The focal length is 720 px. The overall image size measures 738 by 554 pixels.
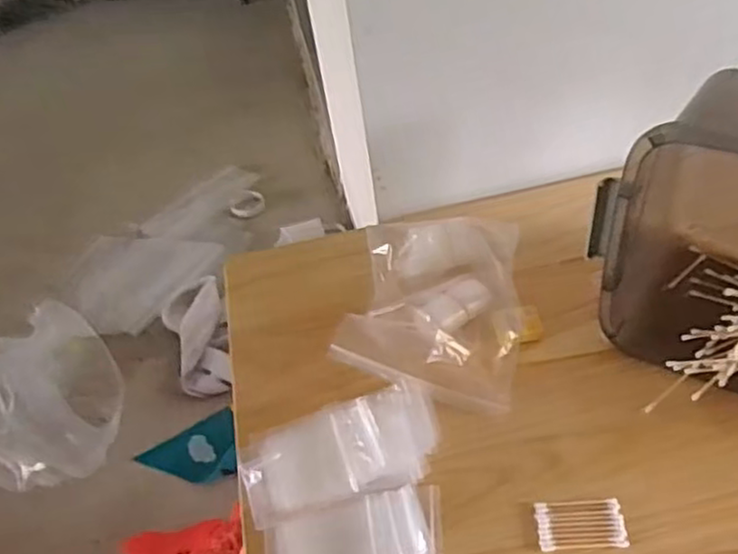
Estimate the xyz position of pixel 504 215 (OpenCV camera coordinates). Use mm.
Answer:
(182, -81, 951)

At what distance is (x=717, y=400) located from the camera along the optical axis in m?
0.641

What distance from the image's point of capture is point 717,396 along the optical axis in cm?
64.3

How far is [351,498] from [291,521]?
0.054 metres

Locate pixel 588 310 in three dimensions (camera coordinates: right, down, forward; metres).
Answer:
(0.239, 0.037, 0.760)

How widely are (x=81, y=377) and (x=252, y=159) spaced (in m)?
0.960

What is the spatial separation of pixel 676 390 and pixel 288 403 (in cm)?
37.9

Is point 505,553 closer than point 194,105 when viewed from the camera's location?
Yes

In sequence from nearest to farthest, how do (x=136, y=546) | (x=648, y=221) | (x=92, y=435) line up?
(x=648, y=221)
(x=136, y=546)
(x=92, y=435)

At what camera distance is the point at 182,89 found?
7.723 ft

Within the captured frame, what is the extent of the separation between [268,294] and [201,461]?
0.617 metres

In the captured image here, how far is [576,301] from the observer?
2.559ft

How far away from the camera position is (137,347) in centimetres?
148.6

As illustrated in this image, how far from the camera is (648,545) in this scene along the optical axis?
1.864ft

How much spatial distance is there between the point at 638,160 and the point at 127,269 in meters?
1.409

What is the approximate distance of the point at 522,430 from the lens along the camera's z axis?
0.659 m

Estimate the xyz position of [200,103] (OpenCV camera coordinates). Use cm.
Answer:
(-51.5, -53.2, 230.1)

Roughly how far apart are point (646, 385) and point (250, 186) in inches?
55.88

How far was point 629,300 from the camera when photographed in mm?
703

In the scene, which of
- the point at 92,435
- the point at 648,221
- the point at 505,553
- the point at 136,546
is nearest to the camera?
the point at 505,553

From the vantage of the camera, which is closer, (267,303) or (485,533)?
(485,533)

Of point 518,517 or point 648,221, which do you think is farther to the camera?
point 648,221

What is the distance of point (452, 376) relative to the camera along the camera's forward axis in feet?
2.304
